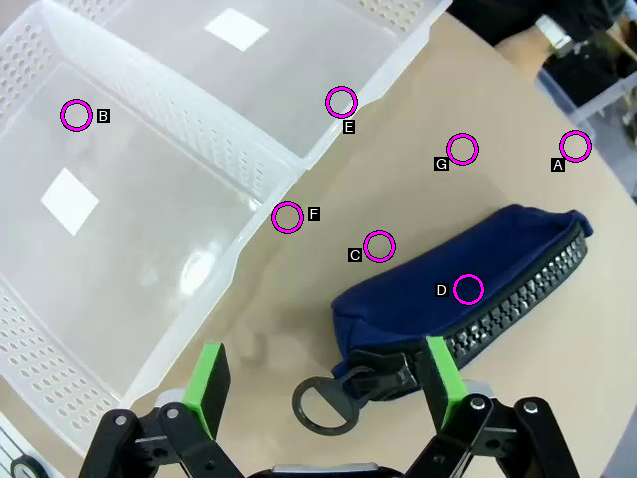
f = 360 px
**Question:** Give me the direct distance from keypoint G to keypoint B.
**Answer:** About 13.5 inches, straight-line.

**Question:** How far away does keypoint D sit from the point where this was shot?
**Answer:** Depth: 8.1 inches.

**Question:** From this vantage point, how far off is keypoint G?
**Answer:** Looks like 11.8 inches.

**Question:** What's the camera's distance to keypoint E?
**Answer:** 11.2 inches or so.

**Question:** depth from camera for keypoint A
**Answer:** Keypoint A sits about 13.0 inches away.

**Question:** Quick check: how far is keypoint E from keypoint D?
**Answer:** My estimate is 7.1 inches.

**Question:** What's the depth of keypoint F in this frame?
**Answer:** About 10.5 inches from the camera.

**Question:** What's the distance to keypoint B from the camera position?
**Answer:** It's roughly 9.8 inches from the lens.

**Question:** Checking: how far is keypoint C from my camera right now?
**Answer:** Looks like 10.8 inches.

